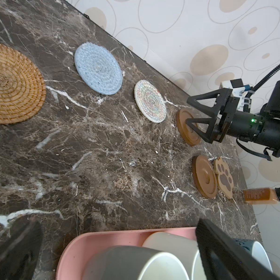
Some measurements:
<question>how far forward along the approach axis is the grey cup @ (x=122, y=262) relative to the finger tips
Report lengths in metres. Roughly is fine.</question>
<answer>0.02</answer>
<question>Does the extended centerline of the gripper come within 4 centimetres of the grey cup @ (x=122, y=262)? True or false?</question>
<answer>false</answer>
